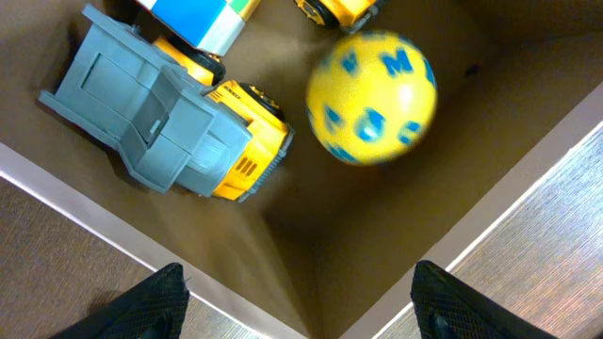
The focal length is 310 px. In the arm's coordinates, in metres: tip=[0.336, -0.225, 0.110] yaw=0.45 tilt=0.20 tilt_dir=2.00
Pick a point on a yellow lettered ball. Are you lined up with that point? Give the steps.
Yellow lettered ball: pixel (371, 95)
Going straight down, the gripper lands at: (300, 176)
Offset right in the image: about 0.031 m
Offset up in the image: about 0.055 m
Image right, in the arm's axes = (cos(yaw), sin(yaw)) = (cos(0.45), sin(0.45)) = (0.900, 0.435)
Image up, in the arm's axes = (-sin(yaw), cos(yaw)) = (-0.435, 0.900)
Move = offset right * image right + offset up * image up = 0.031 * (0.900, 0.435) + 0.055 * (-0.435, 0.900) = (0.004, 0.063) m
Goal = tip + move = (0.336, -0.225) + (0.004, 0.063) = (0.340, -0.162) m
Distance to move = sqrt(0.004^2 + 0.063^2) = 0.063 m
Lined up (within 0.02 m)? 0.063 >= 0.02, so no
